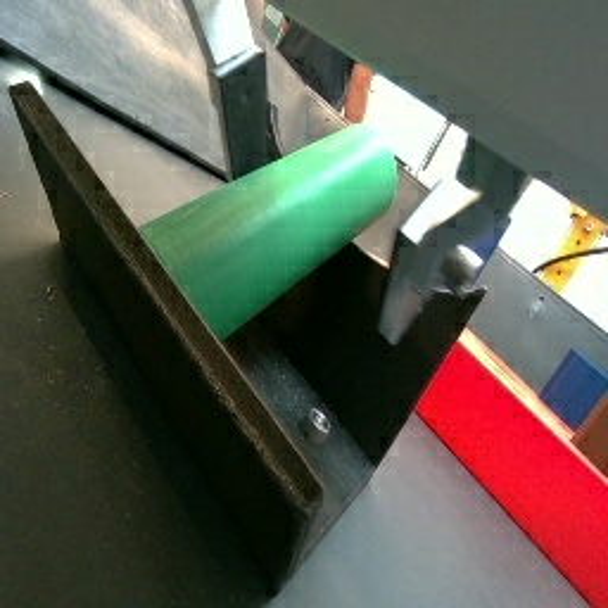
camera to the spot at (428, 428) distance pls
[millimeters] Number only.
261
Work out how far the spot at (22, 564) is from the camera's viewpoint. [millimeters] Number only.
62
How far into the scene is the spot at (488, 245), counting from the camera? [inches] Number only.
15.9
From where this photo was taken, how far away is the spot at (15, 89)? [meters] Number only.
0.103
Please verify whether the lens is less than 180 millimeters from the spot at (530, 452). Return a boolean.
False
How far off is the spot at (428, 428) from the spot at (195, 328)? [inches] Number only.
8.9
